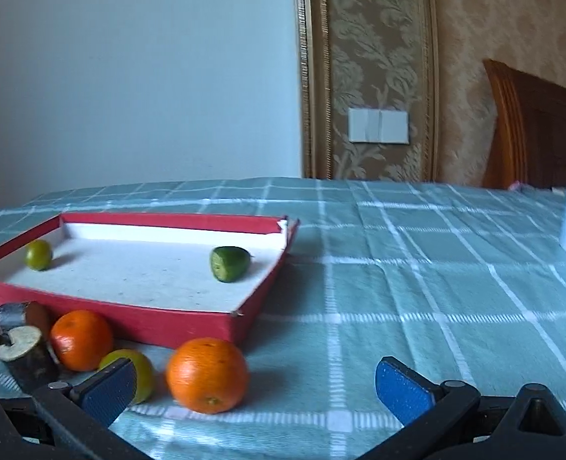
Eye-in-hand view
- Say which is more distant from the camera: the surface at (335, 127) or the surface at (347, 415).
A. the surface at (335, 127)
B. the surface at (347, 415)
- A
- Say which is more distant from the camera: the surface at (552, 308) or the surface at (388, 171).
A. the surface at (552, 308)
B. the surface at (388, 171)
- B
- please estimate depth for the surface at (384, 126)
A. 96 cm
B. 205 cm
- A
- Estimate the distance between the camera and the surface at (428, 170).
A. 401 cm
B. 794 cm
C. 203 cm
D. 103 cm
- D
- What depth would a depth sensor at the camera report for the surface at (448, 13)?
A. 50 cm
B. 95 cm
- B
